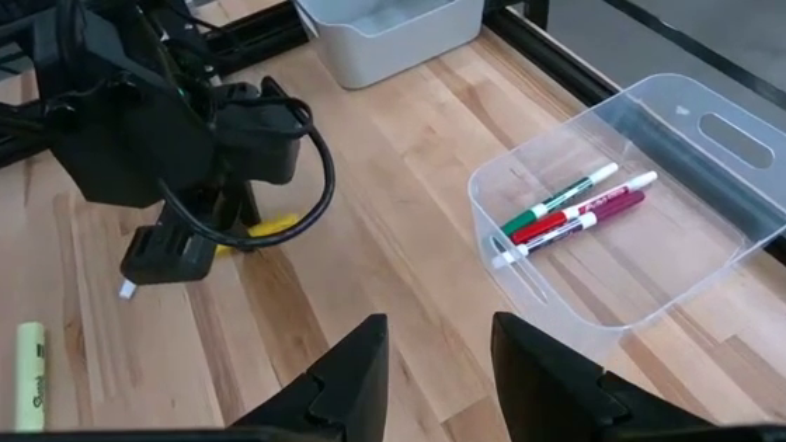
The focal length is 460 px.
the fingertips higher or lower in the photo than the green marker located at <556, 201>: lower
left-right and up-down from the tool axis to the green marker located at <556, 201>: right by 11.3 cm, down by 3.5 cm
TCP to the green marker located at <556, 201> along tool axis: 26.5 cm
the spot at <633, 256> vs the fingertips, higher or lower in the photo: higher
